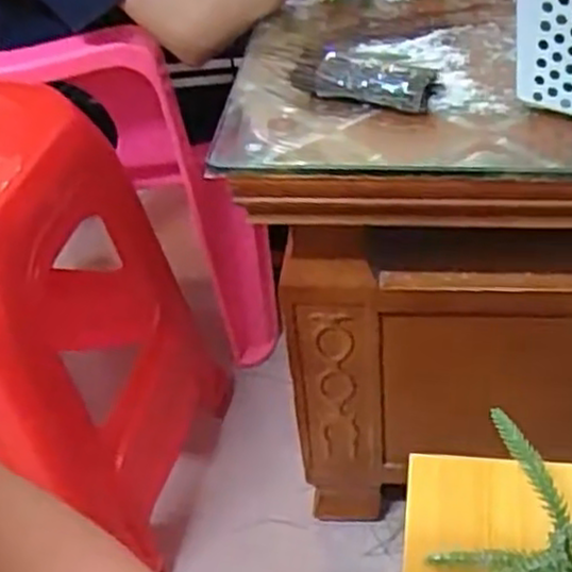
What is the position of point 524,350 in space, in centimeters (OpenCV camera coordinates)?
(22.7, 6.1, 72.5)

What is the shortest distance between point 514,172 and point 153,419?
688 millimetres

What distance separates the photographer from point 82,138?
825mm

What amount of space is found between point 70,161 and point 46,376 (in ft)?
0.727

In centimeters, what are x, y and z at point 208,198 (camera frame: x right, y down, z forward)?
(-9.6, -11.5, 105.6)

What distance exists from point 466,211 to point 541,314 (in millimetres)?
153

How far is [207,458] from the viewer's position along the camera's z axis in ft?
3.575

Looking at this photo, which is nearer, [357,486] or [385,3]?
[385,3]

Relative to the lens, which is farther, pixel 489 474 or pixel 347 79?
pixel 347 79

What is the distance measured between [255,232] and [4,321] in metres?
0.424

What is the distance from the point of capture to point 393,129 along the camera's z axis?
619mm

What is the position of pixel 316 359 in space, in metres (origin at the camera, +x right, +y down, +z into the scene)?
(0.032, 0.072, 0.769)

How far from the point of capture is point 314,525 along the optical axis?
3.312 feet

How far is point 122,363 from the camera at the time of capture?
110.4 centimetres

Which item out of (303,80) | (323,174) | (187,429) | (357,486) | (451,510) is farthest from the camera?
(187,429)

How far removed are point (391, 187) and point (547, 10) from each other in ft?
0.550

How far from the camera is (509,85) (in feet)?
2.115

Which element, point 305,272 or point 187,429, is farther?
point 187,429

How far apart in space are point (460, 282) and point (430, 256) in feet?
0.122

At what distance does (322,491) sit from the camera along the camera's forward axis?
92.9 cm

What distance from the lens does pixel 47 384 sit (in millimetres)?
750

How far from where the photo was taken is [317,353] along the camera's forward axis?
2.496 ft

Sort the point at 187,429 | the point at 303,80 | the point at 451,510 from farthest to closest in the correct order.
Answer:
the point at 187,429
the point at 303,80
the point at 451,510
